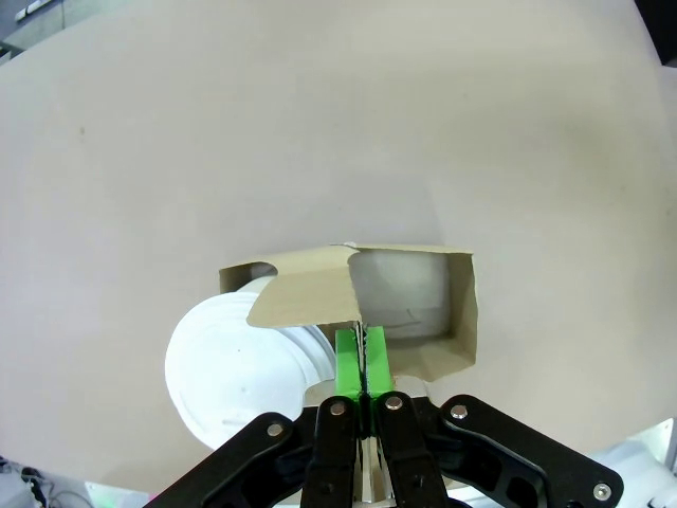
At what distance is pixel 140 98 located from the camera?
359 millimetres

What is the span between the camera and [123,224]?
1.185 feet

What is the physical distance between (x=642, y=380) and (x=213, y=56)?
606 millimetres

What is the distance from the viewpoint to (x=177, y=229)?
1.173 ft

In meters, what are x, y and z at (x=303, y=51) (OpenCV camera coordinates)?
(-0.036, -0.211, 0.348)

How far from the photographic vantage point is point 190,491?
7.6 centimetres

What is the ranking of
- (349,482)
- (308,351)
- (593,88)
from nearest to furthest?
(349,482) < (308,351) < (593,88)

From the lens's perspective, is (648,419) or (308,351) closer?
(308,351)

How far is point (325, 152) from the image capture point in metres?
0.35

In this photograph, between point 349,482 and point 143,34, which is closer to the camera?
point 349,482

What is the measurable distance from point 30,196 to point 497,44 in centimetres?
57.9

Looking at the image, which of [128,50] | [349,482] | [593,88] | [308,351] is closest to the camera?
[349,482]

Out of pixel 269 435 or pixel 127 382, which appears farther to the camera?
pixel 127 382

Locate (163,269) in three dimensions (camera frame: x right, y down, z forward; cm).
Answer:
(-17.6, 1.0, 35.9)

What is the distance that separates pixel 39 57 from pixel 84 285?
0.35 meters

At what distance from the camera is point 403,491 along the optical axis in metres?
0.07

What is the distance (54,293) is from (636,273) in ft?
2.19

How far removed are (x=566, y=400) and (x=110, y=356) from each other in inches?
19.51

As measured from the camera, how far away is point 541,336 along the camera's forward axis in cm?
33.8

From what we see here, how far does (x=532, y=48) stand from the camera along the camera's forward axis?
334mm

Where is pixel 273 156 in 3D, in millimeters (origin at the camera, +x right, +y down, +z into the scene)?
(-61, -98, 351)

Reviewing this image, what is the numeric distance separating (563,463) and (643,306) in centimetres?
38.4

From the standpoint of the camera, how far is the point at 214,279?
0.35 metres
